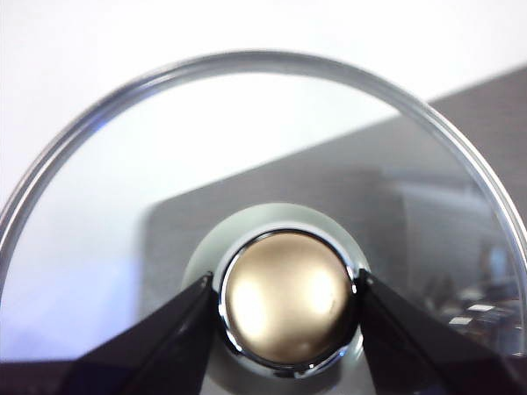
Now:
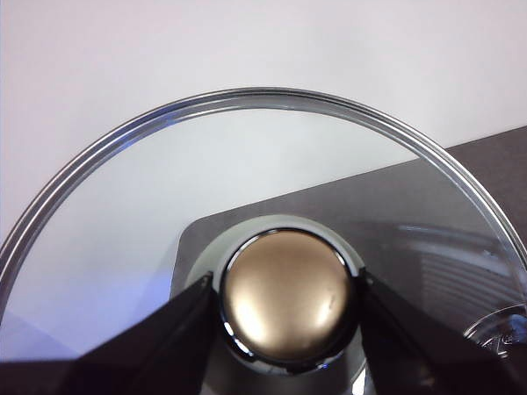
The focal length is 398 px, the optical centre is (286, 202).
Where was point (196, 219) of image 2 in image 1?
[149, 208]
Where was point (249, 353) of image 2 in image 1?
moved
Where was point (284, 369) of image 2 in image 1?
moved
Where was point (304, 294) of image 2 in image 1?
moved
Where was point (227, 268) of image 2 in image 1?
moved
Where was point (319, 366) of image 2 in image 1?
moved
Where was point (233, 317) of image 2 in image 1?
moved
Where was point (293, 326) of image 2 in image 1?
moved
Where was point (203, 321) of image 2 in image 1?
on the gripper
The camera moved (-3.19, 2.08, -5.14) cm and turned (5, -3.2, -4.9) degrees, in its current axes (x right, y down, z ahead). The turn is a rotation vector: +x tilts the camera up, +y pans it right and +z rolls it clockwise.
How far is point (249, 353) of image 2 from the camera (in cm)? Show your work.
Match in image 1: it moved, so can't triangulate
Depth by eye ≈ 10.9 cm
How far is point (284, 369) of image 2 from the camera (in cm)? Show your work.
Match in image 1: it moved, so can't triangulate
Depth by eye ≈ 10.8 cm
